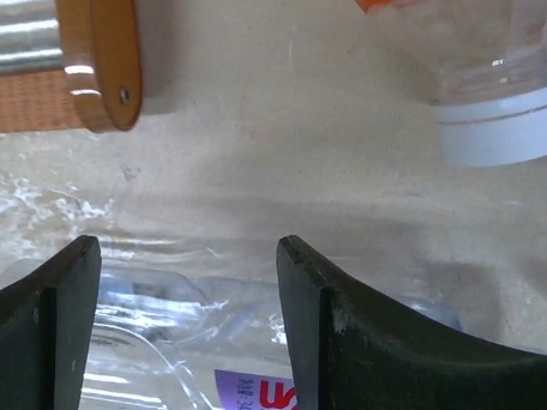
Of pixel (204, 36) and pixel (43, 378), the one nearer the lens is pixel (43, 378).
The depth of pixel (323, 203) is 0.19 m.
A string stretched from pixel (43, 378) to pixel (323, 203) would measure 0.12 m.
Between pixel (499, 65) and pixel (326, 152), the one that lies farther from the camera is pixel (326, 152).
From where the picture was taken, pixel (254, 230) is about 0.19 m away.
